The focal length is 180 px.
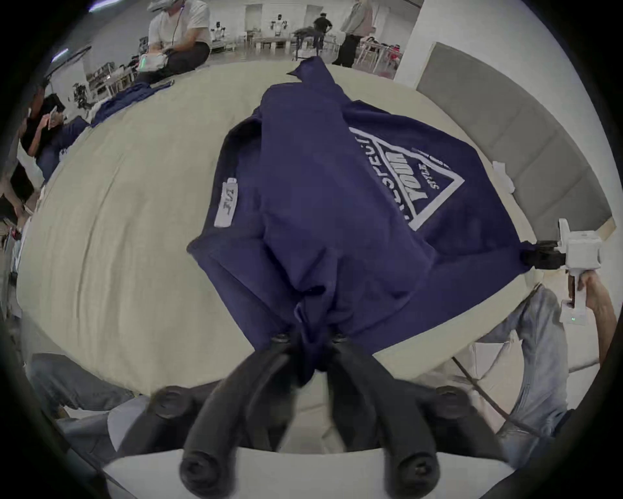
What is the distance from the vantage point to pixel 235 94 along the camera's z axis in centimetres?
33.3
